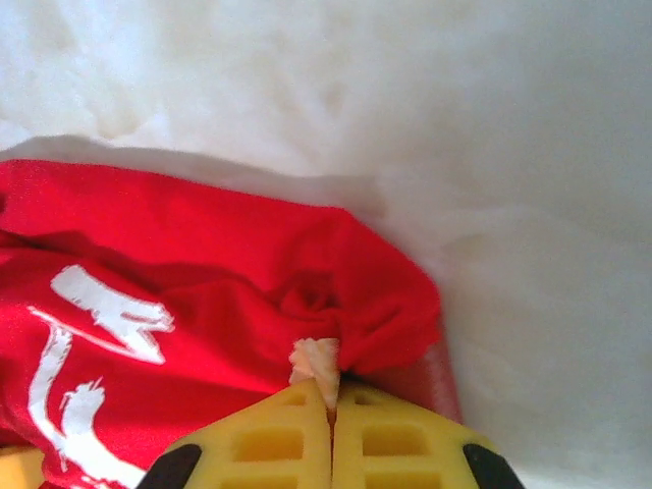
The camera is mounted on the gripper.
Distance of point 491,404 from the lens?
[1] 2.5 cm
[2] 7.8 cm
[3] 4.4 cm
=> 2
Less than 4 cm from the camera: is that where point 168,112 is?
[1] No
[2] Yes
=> 1
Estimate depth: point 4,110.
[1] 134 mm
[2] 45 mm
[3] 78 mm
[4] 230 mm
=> 1
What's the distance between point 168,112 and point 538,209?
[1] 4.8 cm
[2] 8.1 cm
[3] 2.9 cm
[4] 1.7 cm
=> 2
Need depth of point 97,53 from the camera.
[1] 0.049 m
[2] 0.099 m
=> 2
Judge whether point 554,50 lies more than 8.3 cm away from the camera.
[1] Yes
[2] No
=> 2
